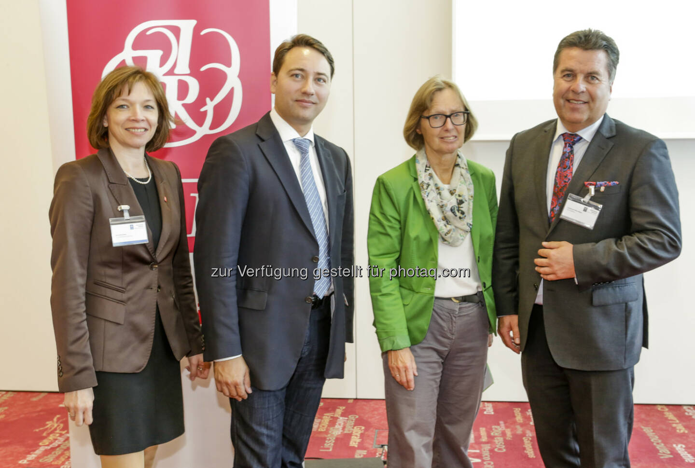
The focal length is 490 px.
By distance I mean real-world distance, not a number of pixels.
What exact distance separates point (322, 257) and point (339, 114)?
6.13 ft

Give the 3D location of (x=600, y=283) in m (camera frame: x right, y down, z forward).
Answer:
(0.89, 0.18, 1.72)

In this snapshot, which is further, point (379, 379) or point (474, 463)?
point (379, 379)

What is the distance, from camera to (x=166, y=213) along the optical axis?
1.81 metres

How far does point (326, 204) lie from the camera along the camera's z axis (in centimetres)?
182

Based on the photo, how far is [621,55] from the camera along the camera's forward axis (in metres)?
2.94

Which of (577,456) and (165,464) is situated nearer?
(577,456)

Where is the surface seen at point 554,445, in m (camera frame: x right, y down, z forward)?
(0.80, 0.82, 1.91)

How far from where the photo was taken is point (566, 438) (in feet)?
6.22

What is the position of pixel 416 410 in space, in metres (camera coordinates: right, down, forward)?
(0.26, 0.65, 1.82)

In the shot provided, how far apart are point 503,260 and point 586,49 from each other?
82cm

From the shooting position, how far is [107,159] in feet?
5.67

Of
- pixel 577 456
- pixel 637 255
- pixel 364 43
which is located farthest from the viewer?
pixel 364 43

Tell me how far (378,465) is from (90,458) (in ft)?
4.61

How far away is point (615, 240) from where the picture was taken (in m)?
1.68

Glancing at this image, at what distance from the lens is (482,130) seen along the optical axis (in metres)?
3.08

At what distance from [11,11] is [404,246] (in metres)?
3.52

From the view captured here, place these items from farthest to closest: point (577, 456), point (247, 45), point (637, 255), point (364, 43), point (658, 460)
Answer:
point (364, 43), point (658, 460), point (247, 45), point (577, 456), point (637, 255)

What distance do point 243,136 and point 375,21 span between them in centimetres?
200

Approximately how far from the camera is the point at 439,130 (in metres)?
1.82

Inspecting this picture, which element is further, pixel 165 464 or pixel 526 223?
pixel 165 464

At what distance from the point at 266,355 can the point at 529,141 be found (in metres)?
1.31

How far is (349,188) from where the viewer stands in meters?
2.02
